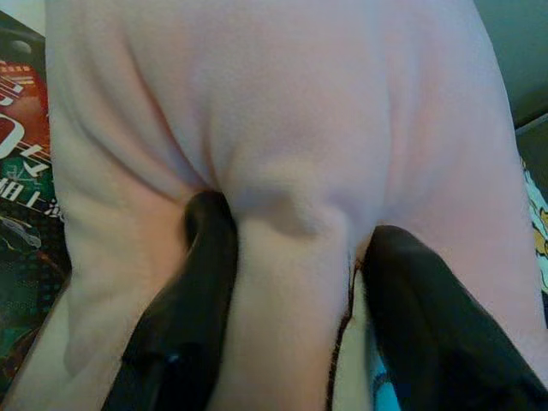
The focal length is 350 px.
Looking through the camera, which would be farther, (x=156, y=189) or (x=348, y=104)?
(x=156, y=189)

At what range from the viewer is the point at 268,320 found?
0.223ft

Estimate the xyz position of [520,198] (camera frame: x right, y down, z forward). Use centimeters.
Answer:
(8.2, -0.3, 11.8)

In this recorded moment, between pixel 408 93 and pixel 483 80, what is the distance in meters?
0.036

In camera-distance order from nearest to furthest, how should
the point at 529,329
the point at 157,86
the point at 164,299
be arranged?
the point at 164,299, the point at 157,86, the point at 529,329

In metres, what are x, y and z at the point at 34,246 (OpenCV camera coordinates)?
(-0.091, 0.015, 0.132)

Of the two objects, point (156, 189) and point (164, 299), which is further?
point (156, 189)

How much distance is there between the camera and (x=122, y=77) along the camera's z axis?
0.088 metres

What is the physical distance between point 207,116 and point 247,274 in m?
0.037

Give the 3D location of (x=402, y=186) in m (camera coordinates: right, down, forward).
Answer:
(0.034, -0.006, 0.096)

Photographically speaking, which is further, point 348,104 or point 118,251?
point 118,251

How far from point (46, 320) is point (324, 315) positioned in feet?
0.346

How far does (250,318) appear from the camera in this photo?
7.0 centimetres

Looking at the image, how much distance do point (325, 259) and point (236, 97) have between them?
0.039 metres

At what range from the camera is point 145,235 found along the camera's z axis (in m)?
0.100

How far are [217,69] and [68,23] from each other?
0.159ft

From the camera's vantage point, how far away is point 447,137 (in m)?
0.099

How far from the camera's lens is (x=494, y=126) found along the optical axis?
0.367ft

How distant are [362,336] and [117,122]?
8.2 cm

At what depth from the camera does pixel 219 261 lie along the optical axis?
0.073 m

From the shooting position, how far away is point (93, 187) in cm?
10.2

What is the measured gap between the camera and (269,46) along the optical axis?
7.2 cm

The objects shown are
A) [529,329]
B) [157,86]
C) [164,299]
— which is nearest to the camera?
[164,299]
